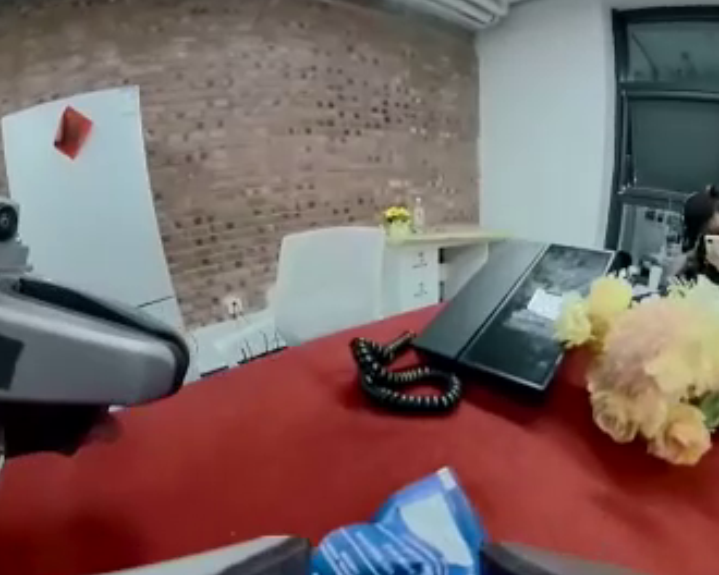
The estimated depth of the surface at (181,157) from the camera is 180 centimetres.
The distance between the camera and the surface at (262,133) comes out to 202 centimetres.
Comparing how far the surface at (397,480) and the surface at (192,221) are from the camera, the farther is the surface at (192,221).
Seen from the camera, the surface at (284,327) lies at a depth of 133 centimetres.
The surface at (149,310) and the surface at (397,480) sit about 143 centimetres from each other.
